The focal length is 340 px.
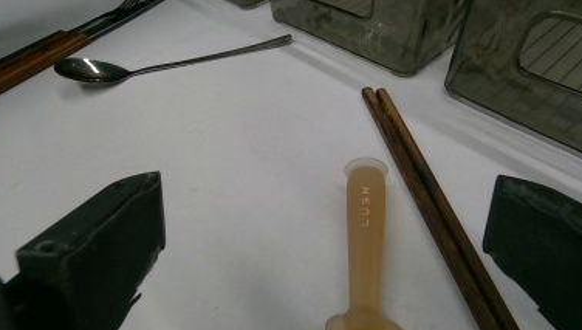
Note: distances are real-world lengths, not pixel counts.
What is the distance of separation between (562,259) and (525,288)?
0.53 inches

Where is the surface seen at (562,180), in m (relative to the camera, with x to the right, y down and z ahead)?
(0.132, 0.007, 0.163)

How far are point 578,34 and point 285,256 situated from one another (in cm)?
25.3

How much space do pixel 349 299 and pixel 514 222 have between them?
80 mm

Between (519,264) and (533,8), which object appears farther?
(533,8)

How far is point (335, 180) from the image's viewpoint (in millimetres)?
177

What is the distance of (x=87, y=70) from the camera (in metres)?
0.251

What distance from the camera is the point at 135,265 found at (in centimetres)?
7.6

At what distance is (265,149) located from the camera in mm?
197

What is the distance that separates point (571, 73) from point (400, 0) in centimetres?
11.7

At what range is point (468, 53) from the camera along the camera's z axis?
7.25 inches

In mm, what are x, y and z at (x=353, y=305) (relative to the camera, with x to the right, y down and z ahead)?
(23, 53, 127)

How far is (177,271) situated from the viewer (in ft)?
0.502

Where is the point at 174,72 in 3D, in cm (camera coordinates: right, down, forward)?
(-9.3, -7.4, 26.4)

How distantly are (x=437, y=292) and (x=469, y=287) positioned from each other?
1.2 centimetres

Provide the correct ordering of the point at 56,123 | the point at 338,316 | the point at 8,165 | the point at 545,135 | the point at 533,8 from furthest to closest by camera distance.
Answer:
1. the point at 56,123
2. the point at 8,165
3. the point at 545,135
4. the point at 533,8
5. the point at 338,316

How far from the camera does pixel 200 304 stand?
142 millimetres

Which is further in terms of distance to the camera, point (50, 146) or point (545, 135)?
point (50, 146)

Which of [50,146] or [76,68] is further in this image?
[76,68]

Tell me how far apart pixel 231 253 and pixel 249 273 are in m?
0.014

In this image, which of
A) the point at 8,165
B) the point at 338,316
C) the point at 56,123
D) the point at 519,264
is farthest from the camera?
the point at 56,123

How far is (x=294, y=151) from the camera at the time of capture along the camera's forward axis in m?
0.193

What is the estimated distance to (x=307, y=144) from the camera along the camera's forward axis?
0.642 ft
